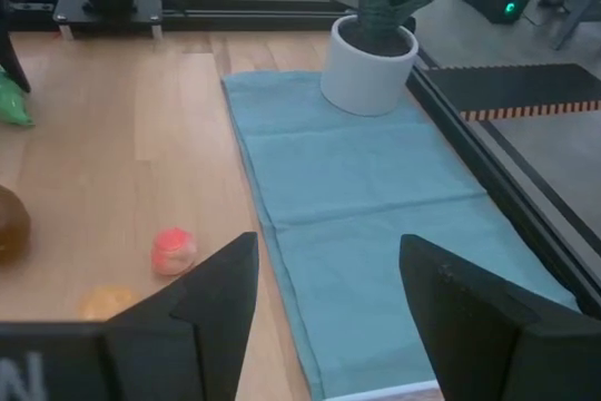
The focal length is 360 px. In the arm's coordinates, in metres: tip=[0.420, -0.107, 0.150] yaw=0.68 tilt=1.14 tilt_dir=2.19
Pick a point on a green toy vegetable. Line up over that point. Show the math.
Green toy vegetable: at (2, 93)
Where the gripper would land: below the picture
Error right in the picture ≈ -0.269 m
Error up in the picture ≈ 0.240 m
Picture right, in the arm's axes = (cos(yaw), sin(yaw)) = (cos(0.68), sin(0.68)) = (0.778, 0.629)
Picture up, in the arm's axes = (-sin(yaw), cos(yaw)) = (-0.629, 0.778)
Move = error right × picture right + error up × picture up = -0.269 × (0.778, 0.629) + 0.240 × (-0.629, 0.778) = (-0.360, 0.018) m
Target = tip + move = (0.420, -0.107) + (-0.360, 0.018) = (0.060, -0.089) m
Length of the move = √((-0.360)² + 0.018²) = 0.360 m
Already lined up (within 0.02 m)? 0.360 ≥ 0.02, so no
